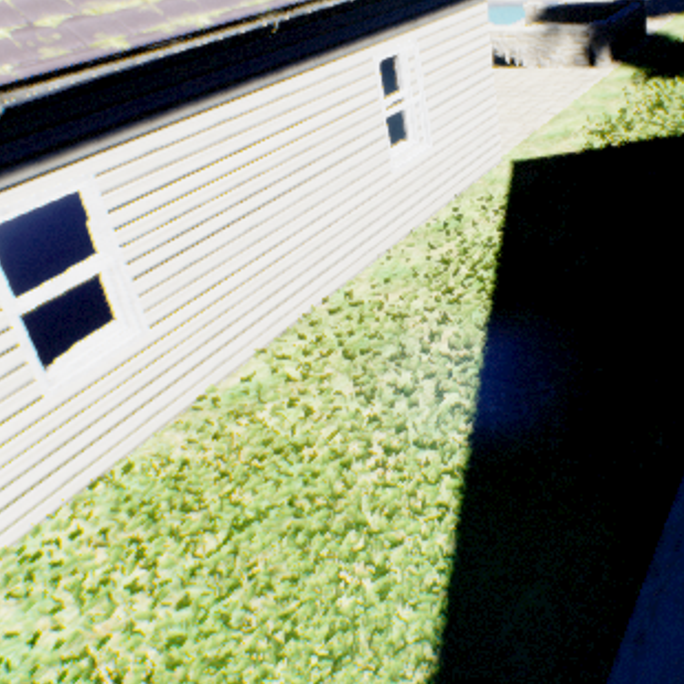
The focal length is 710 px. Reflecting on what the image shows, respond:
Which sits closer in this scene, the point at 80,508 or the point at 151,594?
the point at 151,594

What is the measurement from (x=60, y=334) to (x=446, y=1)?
6748 millimetres

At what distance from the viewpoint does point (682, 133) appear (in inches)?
434

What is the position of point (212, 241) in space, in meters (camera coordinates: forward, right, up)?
(7.21, -1.25, 1.04)

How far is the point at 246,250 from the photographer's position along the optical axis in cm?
757

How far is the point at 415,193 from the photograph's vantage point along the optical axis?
9.77 meters

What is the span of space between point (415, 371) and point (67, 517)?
3.24m

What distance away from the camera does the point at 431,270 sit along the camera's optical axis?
8753 millimetres

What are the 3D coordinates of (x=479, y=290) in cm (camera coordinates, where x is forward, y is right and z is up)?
(816, 164, 63)

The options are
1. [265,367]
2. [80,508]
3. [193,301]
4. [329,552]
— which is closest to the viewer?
[329,552]

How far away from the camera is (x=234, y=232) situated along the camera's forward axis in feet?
24.3

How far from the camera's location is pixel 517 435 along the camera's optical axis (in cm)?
613

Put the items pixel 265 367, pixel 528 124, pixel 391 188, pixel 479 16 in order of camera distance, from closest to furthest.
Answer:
pixel 265 367, pixel 391 188, pixel 479 16, pixel 528 124

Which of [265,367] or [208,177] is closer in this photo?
[208,177]

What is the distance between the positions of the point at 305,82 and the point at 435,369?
347cm

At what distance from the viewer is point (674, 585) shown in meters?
3.74

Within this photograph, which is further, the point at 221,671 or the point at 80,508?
the point at 80,508

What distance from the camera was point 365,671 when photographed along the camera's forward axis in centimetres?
478

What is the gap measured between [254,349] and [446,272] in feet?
8.14

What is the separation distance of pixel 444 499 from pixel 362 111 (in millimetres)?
4953

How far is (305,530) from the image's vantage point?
578 centimetres

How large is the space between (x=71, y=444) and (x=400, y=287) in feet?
12.8

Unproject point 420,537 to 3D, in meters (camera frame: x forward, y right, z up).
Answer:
(5.51, 0.62, -1.41)
